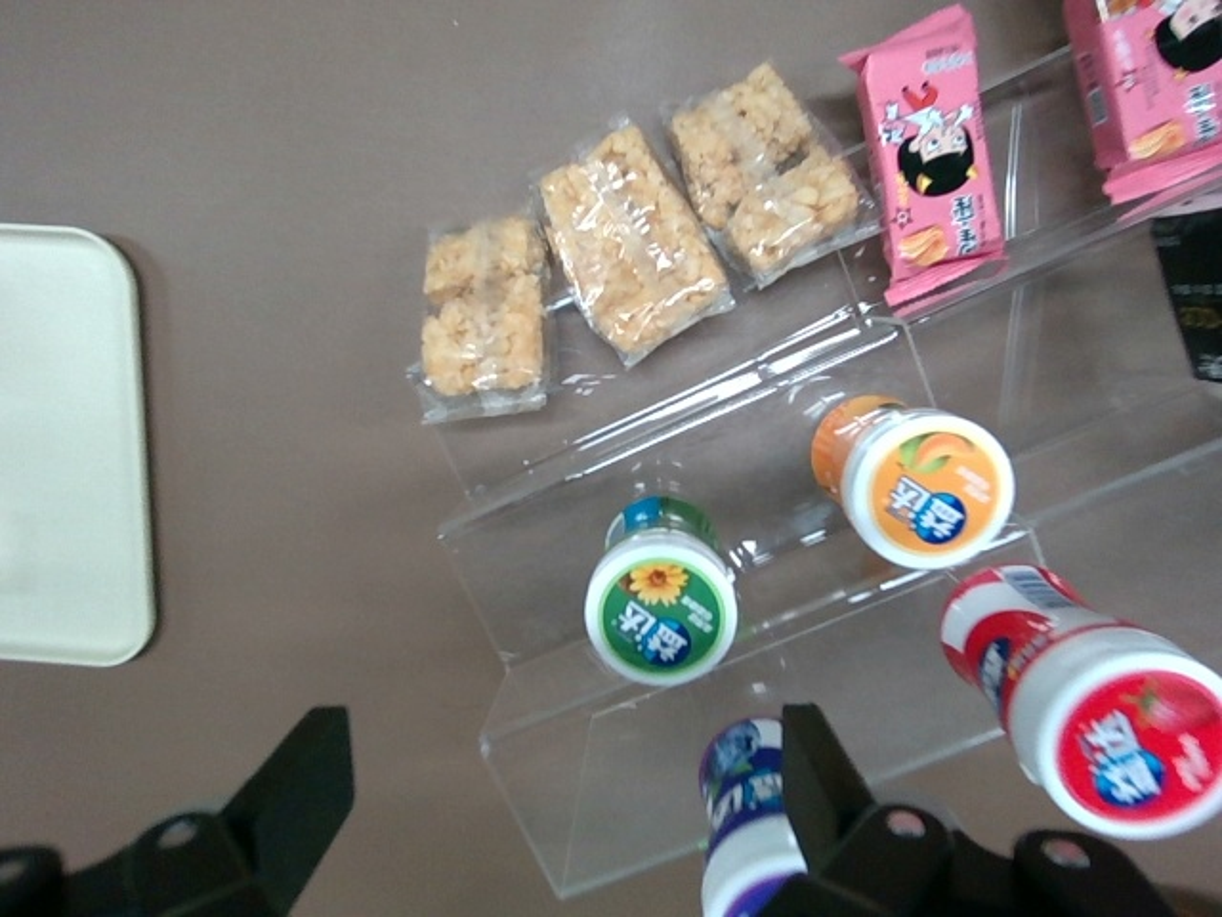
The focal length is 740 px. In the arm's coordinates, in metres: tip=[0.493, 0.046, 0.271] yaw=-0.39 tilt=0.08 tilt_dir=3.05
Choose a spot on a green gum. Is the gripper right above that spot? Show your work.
Green gum: at (663, 604)
Spot straight below the gripper: (618, 562)
Gap right in the image: about 0.016 m
Gap up in the image: about -0.015 m
Image right, in the arm's axes = (cos(yaw), sin(yaw)) = (cos(-0.39), sin(-0.39)) = (0.925, -0.380)
Image up, in the arm's axes = (-sin(yaw), cos(yaw)) = (0.380, 0.925)
Move = gap right * image right + gap up * image up = 0.016 * (0.925, -0.380) + (-0.015) * (0.380, 0.925) = (0.009, -0.020) m
Target = tip + move = (0.493, 0.046) + (0.009, -0.020) = (0.502, 0.026) m
Distance to move = sqrt(0.009^2 + (-0.020)^2) = 0.022 m
Lined up (within 0.02 m)? 0.022 >= 0.02, so no
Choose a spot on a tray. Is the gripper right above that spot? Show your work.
Tray: at (67, 440)
Spot straight below the gripper: (618, 562)
Gap right in the image: about -0.350 m
Gap up in the image: about 0.027 m
Image right, in the arm's axes = (cos(yaw), sin(yaw)) = (cos(-0.39), sin(-0.39)) = (0.925, -0.380)
Image up, in the arm's axes = (-sin(yaw), cos(yaw)) = (0.380, 0.925)
Move = gap right * image right + gap up * image up = -0.350 * (0.925, -0.380) + 0.027 * (0.380, 0.925) = (-0.313, 0.158) m
Target = tip + move = (0.493, 0.046) + (-0.313, 0.158) = (0.180, 0.204) m
Distance to move = sqrt((-0.313)^2 + 0.158^2) = 0.351 m
Lined up (within 0.02 m)? 0.351 >= 0.02, so no
